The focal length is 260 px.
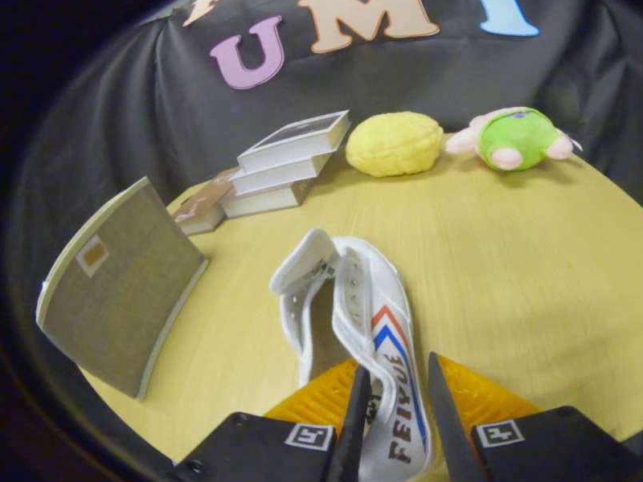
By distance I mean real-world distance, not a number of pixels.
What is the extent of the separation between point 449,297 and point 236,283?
26.0 centimetres

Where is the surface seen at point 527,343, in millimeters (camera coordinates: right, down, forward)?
(149, 90, 138)

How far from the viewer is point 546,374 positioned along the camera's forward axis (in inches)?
4.37

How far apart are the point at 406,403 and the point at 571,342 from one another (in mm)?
144

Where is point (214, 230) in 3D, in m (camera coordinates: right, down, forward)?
(-0.220, -0.026, 0.504)

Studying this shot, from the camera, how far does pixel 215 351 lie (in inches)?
9.94

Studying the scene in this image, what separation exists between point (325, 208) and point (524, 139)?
33.0cm

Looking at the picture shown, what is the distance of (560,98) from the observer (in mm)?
424

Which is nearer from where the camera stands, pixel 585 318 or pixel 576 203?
pixel 585 318

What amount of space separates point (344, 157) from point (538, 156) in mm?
414

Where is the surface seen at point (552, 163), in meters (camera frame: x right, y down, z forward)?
(0.407, -0.183, 0.329)

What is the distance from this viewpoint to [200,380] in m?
0.225

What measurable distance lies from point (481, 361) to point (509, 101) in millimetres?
804

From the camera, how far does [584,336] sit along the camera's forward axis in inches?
4.48

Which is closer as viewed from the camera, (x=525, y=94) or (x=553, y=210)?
(x=553, y=210)

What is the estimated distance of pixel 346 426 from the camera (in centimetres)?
7.7

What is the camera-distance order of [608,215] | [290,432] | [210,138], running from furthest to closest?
[210,138] → [608,215] → [290,432]

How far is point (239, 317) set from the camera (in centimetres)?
28.2

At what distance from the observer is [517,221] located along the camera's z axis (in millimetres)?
248

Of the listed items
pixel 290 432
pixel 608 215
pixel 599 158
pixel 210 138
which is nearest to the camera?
pixel 290 432

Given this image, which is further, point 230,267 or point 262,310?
point 230,267

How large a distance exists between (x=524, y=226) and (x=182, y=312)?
46.4 cm

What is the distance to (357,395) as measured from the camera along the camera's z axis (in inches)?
3.95
